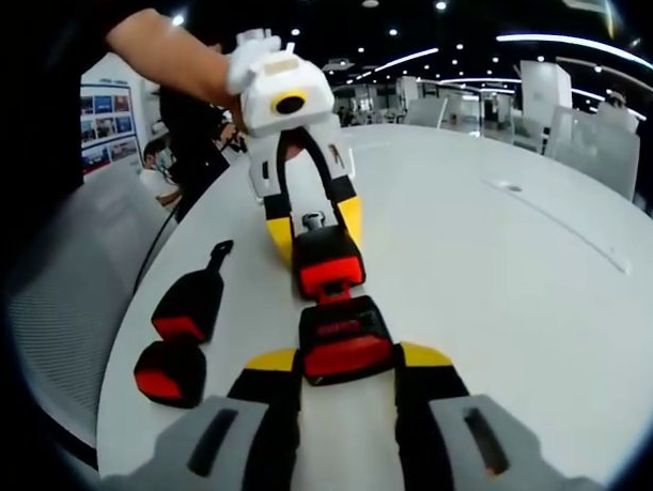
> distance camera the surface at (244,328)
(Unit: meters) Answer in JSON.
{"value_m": 0.156}
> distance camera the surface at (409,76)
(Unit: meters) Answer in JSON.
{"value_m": 4.654}
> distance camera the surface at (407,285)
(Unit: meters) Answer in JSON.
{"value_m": 0.168}
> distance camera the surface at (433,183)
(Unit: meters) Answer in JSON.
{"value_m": 0.346}
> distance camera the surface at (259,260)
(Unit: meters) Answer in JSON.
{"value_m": 0.231}
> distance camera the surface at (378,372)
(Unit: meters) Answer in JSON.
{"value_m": 0.103}
